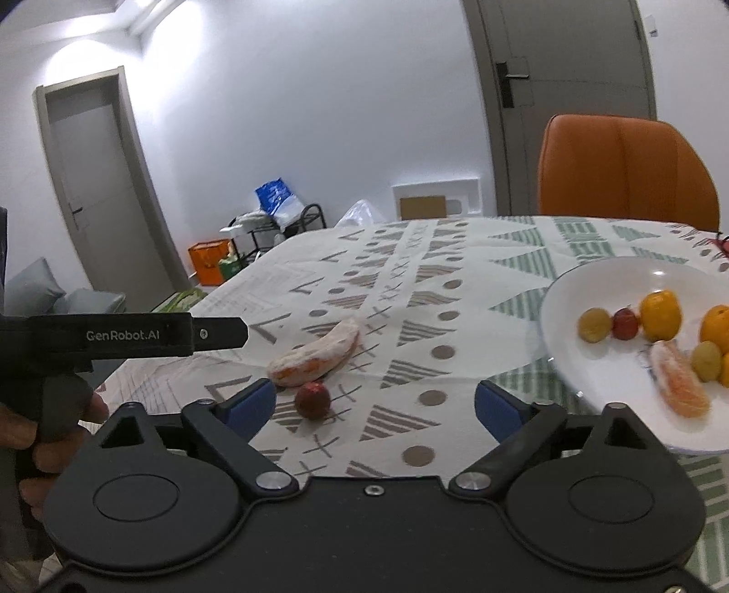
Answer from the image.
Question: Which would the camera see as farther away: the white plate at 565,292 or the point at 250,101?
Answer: the point at 250,101

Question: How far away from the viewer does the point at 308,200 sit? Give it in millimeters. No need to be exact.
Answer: 1936 mm

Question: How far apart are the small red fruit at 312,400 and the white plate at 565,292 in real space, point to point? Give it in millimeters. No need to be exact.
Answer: 199 mm

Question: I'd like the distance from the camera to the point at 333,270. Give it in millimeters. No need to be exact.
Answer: 424 mm

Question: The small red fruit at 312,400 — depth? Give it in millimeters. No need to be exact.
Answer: 214 mm

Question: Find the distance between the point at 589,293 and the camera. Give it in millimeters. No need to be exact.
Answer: 234 mm

